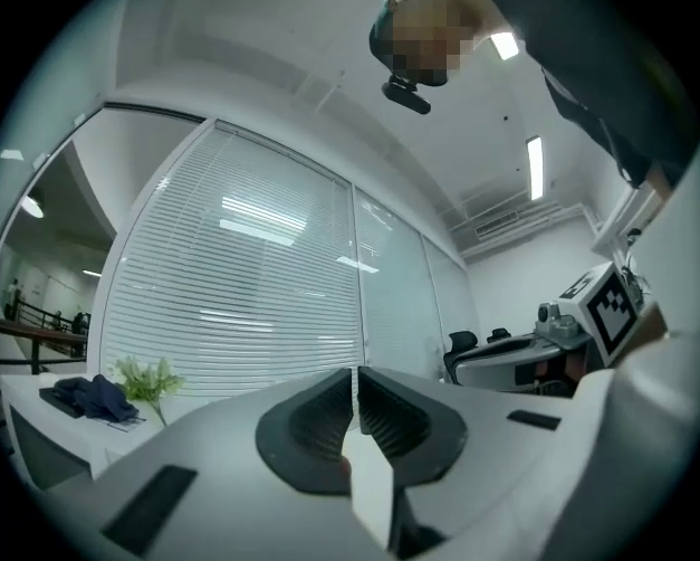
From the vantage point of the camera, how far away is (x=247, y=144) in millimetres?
742

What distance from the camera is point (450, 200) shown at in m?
2.664

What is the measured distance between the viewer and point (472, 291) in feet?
10.918

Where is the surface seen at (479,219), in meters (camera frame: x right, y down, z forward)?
(2.767, -1.306, 2.969)

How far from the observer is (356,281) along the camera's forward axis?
3.202 ft

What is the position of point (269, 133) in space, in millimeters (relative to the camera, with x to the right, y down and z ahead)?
(-527, -967, 835)

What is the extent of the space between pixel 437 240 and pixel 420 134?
1.472m

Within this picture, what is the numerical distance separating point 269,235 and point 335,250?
0.373m

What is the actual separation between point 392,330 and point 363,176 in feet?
4.476

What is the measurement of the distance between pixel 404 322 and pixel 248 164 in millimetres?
1384

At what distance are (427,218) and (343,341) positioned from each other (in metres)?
2.314

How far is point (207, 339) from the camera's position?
17.00 inches

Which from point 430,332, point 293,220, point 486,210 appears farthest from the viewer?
point 486,210

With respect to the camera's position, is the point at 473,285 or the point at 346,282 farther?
the point at 473,285

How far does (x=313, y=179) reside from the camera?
1.028m

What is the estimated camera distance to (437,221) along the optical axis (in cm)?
271.6

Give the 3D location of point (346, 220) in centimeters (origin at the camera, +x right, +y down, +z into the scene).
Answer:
(-2.3, -40.8, 110.9)

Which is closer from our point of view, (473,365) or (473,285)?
(473,365)

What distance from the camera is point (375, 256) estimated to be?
46.00 inches

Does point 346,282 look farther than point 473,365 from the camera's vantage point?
Yes

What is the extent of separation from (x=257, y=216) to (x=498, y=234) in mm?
4085

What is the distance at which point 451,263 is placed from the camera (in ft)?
8.588

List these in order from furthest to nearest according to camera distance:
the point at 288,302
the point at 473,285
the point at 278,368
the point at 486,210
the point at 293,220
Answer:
the point at 473,285, the point at 486,210, the point at 293,220, the point at 288,302, the point at 278,368
